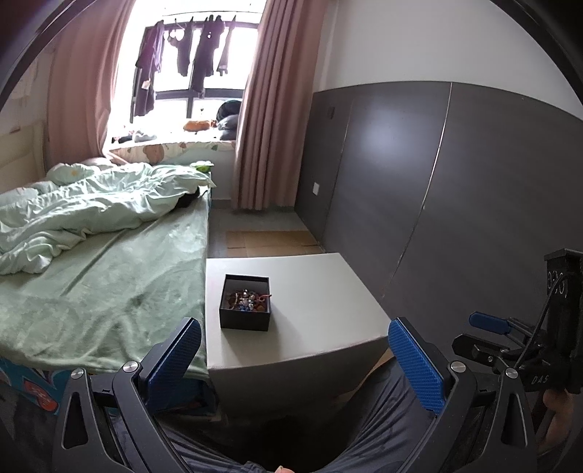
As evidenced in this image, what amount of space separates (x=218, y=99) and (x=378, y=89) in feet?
6.838

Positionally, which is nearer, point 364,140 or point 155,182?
point 155,182

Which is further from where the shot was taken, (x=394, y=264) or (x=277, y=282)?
(x=394, y=264)

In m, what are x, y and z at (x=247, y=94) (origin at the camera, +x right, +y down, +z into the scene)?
(-0.349, -1.228, 1.386)

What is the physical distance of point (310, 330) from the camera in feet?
1.521

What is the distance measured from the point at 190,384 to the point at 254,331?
177mm

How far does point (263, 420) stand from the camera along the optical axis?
0.595 meters

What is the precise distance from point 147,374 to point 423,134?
3.318 ft

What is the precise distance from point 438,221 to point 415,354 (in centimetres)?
79.6

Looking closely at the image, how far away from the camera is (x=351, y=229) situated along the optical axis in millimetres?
1270

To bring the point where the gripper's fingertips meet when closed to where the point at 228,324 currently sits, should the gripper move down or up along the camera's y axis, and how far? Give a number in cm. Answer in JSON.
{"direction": "down", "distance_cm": 10.9}

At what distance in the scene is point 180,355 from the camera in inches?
3.35

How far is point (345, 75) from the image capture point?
1182 millimetres

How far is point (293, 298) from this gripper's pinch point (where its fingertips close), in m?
0.423

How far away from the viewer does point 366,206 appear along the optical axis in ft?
3.688

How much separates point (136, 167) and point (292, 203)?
139.5cm

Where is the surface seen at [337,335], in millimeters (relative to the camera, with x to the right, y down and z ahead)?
(96, 179, 459)

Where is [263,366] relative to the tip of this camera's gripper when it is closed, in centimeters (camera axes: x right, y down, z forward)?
(-5.4, 17.8, 24.8)

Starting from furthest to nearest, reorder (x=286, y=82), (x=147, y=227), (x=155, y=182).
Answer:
(x=286, y=82) > (x=155, y=182) > (x=147, y=227)

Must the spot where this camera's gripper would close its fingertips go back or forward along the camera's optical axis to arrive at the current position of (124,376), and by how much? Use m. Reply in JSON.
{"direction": "back", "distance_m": 0.075}

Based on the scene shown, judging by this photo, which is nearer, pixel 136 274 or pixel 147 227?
pixel 136 274

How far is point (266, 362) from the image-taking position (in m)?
0.378

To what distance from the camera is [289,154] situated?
178.7 centimetres

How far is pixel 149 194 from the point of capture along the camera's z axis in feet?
2.666

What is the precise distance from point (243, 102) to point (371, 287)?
161.4cm

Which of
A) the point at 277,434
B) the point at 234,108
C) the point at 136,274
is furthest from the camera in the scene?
the point at 234,108

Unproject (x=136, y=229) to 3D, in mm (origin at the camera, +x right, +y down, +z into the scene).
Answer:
(-596, -91, 695)
